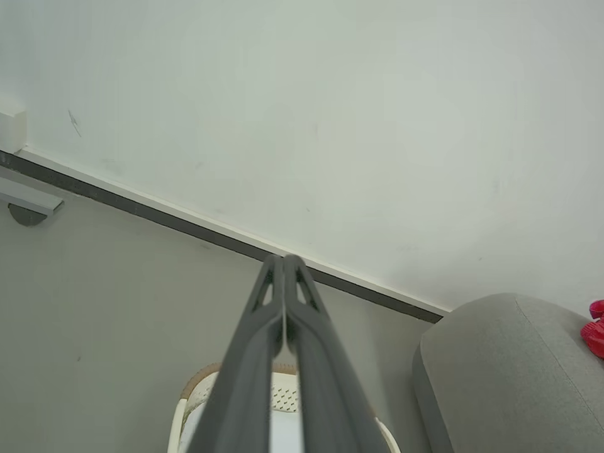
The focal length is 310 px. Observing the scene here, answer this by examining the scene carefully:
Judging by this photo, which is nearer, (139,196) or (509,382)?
(509,382)

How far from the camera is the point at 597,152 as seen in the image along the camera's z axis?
0.69 meters

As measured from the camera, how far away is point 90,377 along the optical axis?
44.3 cm

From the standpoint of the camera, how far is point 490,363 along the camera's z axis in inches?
21.50

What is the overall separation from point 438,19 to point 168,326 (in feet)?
2.44

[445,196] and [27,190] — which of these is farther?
[445,196]

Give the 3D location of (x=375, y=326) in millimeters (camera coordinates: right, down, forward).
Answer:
(207, 283, 871)

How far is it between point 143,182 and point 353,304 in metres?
0.66

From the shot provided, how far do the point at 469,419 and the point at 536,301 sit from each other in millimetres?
263

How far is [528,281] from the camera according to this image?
91.3cm

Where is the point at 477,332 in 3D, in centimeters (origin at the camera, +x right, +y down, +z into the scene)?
(33.4, 20.3, 59.9)

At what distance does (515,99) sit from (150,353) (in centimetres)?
84.4

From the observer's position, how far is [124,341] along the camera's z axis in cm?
51.4

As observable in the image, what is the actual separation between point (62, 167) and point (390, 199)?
2.539 feet

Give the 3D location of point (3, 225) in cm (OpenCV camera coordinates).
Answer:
(-60.6, -0.4, 55.9)

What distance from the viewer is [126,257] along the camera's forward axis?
25.69 inches

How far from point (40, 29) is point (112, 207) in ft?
1.27

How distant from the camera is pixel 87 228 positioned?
65.9cm

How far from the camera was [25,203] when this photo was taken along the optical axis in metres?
0.54

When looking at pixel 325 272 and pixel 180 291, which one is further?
pixel 325 272

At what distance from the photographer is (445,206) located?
2.514ft
